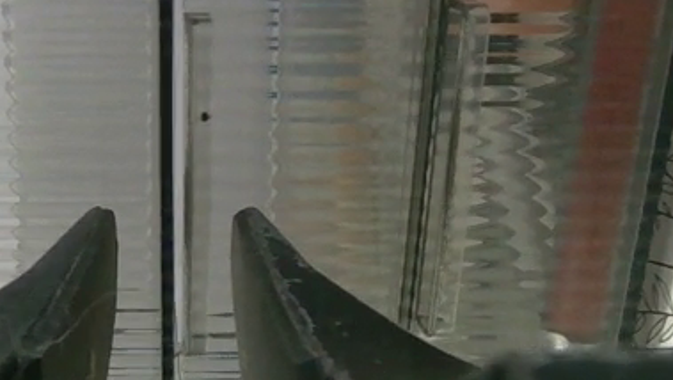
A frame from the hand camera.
The surface at (453,68) vs the surface at (96,54), which is nearer the lens?
a) the surface at (96,54)
b) the surface at (453,68)
a
What depth would a depth sensor at the camera report for the surface at (510,43)?
a) 15.7cm
b) 28.4cm
a
What depth does the camera see the surface at (125,119) at?
a) 8.2cm
b) 13.8cm
b
What distance separates the surface at (116,75) from the camera?
a) 13.4cm
b) 23.1cm
a
